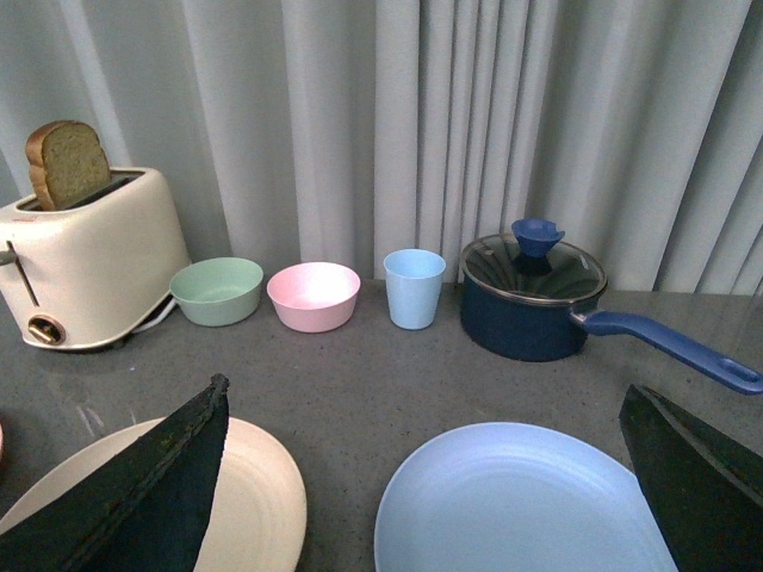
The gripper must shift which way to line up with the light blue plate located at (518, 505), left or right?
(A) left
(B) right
B
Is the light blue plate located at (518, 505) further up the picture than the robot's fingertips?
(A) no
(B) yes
A
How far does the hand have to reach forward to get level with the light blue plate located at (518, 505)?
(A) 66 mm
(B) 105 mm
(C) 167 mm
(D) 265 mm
C
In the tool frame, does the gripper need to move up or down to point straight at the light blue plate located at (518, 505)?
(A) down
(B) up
A
